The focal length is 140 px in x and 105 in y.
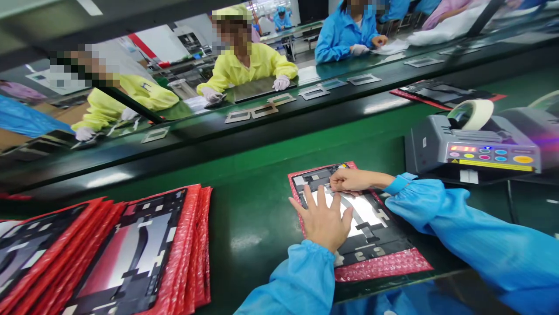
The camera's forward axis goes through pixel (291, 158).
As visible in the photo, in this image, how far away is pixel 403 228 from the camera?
0.862ft

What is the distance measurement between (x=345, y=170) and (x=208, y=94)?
98.1 centimetres

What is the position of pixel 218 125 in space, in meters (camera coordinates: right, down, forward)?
(-0.457, -0.272, 0.852)

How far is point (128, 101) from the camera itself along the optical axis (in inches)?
27.59

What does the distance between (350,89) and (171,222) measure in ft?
3.03

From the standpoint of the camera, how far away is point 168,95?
3.148ft

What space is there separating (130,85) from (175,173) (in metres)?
1.00

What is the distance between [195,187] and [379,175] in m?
0.43

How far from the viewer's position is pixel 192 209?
31.2 centimetres

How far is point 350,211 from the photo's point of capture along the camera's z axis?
0.960 feet

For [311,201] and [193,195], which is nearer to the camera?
[311,201]

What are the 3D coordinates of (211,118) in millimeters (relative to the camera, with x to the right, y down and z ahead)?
(-500, -329, 847)

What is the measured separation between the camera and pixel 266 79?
1040 mm

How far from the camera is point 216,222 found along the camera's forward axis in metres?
0.35

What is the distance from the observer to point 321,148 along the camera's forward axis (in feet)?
1.47

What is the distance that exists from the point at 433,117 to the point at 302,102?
0.53m

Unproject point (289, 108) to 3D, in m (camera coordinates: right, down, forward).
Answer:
(-0.013, -0.321, 0.665)

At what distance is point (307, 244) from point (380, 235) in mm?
144

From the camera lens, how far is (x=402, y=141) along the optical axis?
1.303 feet
